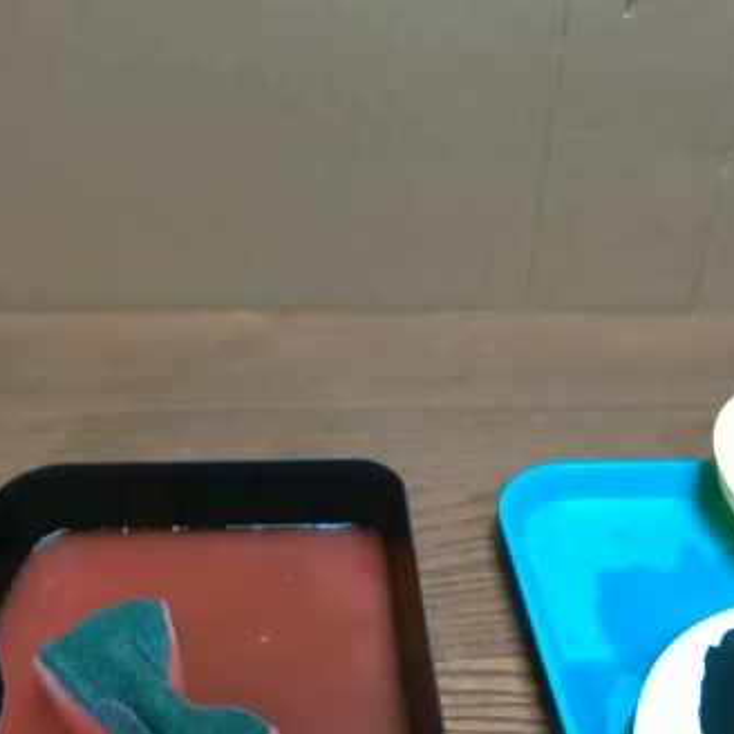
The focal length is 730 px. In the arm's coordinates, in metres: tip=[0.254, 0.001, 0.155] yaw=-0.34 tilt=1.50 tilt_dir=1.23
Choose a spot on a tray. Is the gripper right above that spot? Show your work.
Tray: at (598, 585)
Where the gripper would land: below the image
Offset right in the image ≈ 0.117 m
Offset up in the image ≈ 0.182 m
Image right, in the arm's axes = (cos(yaw), sin(yaw)) = (cos(-0.34), sin(-0.34)) = (0.943, -0.333)
Image up, in the arm's axes = (-sin(yaw), cos(yaw)) = (0.333, 0.943)
Move = offset right * image right + offset up * image up = 0.117 * (0.943, -0.333) + 0.182 * (0.333, 0.943) = (0.171, 0.133) m
New position = tip + move = (0.254, 0.001) + (0.171, 0.133) = (0.425, 0.134) m
Length of the move = sqrt(0.171^2 + 0.133^2) = 0.217 m
Lined up (within 0.02 m)? 0.217 >= 0.02, so no
